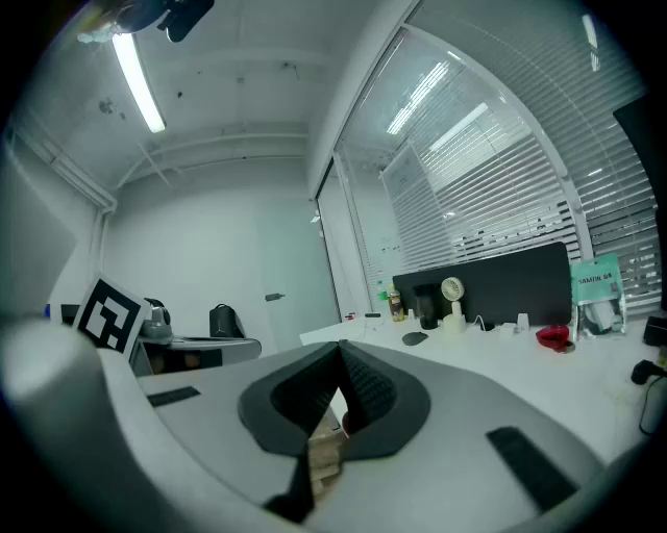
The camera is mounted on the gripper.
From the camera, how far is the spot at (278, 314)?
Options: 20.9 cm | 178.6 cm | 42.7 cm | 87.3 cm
178.6 cm
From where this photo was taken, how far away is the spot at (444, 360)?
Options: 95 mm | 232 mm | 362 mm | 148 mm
362 mm
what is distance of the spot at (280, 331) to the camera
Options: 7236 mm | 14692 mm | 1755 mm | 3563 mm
1755 mm
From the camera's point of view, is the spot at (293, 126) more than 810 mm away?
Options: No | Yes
Yes
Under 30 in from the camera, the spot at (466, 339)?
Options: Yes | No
Yes
